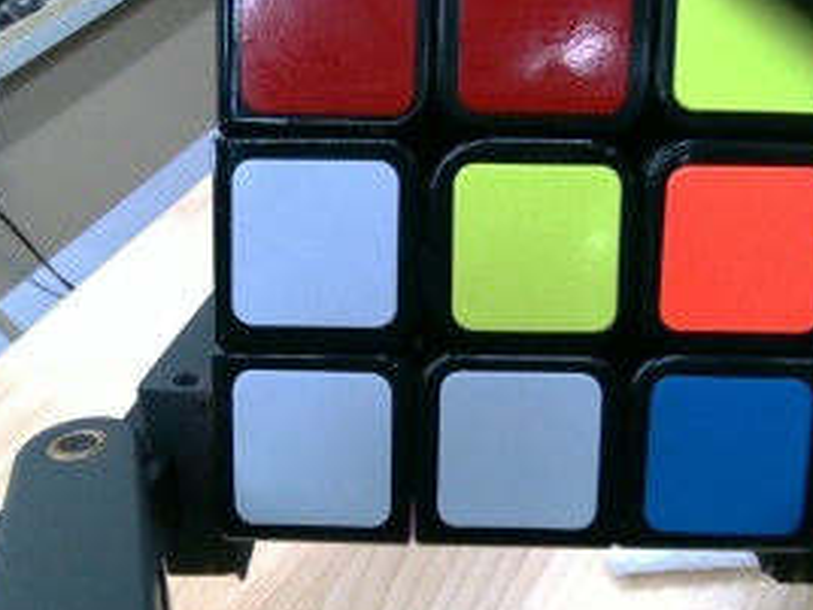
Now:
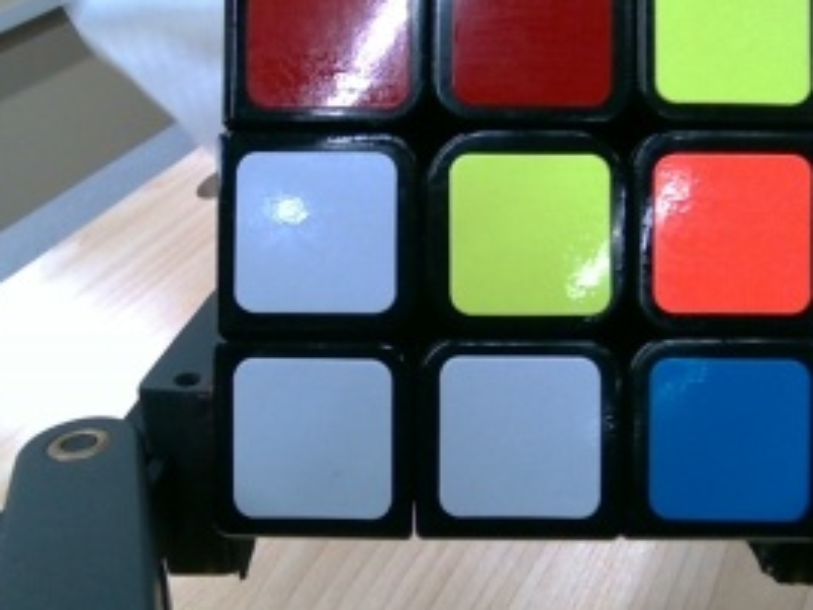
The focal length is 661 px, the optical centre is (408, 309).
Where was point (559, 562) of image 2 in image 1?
hidden
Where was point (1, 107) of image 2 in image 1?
[86, 101]
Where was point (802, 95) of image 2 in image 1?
moved
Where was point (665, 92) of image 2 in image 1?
moved
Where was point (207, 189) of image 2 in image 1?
hidden
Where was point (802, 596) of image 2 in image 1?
out of view
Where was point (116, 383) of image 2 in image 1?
hidden
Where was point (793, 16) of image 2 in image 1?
moved
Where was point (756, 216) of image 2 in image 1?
moved
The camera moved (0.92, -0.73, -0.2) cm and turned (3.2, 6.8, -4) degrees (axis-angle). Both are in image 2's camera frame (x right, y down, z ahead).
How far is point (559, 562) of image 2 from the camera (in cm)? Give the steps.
Match in image 1: hidden, so can't triangulate
Depth ≈ 18.9 cm
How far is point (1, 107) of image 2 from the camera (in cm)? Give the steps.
Match in image 1: (86, 101)
Lens distortion: small
With the camera's turn undone = (86, 101) rotated by (-3.2, -6.8, 4) degrees = (5, 103)
Parallax in x = 5 − 1 = 4 px, too small to triangulate
Depth ≈ 136.2 cm
